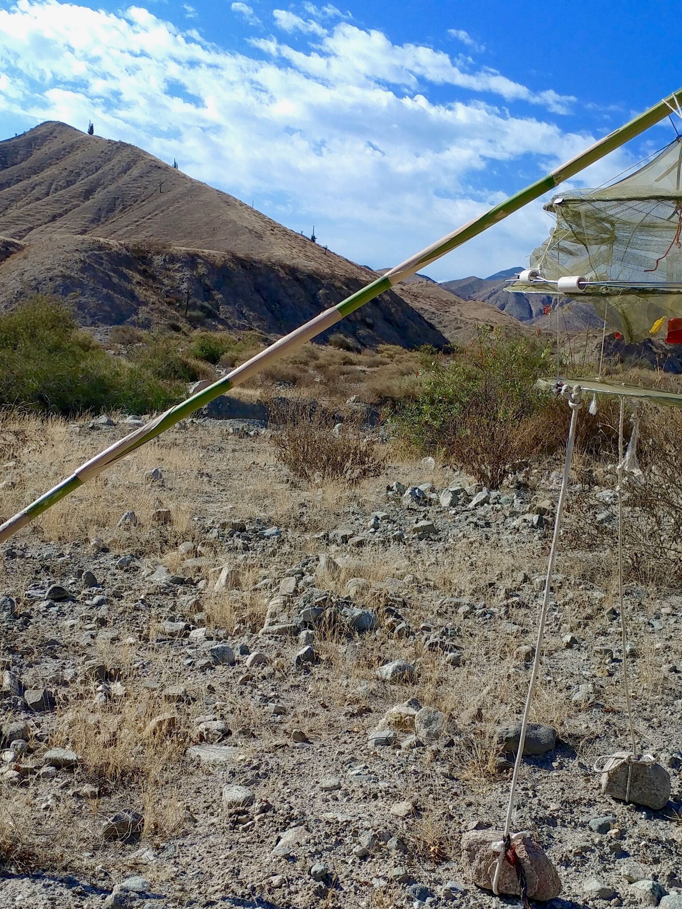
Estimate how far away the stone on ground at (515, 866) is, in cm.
267.2
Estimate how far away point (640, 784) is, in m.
3.338
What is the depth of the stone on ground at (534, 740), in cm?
369.3
